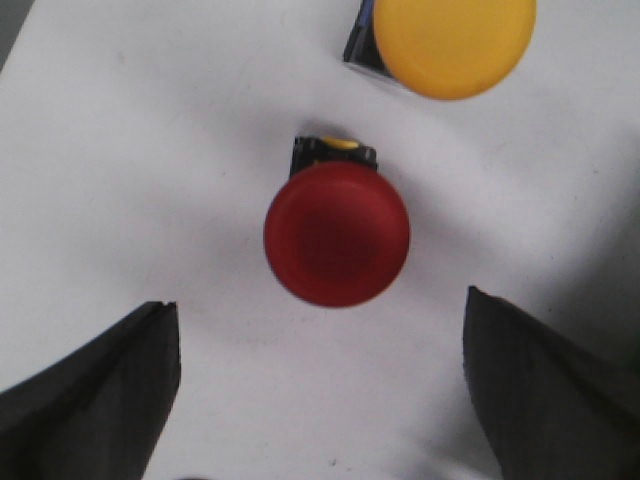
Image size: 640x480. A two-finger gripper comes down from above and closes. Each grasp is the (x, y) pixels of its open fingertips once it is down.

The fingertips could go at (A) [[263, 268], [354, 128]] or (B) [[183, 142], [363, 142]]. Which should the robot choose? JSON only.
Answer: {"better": "A", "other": "finger_hits_object"}

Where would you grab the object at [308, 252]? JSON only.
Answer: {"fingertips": [[235, 237], [425, 188]]}

